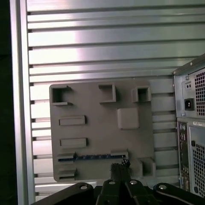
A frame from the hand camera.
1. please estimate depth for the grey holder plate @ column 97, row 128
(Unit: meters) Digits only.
0.361
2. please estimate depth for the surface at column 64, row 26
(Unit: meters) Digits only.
0.380
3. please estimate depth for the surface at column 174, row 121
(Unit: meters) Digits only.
0.367
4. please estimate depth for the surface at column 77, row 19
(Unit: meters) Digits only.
0.380
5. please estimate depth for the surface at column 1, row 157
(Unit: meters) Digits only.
1.148
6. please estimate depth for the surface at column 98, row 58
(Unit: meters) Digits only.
0.375
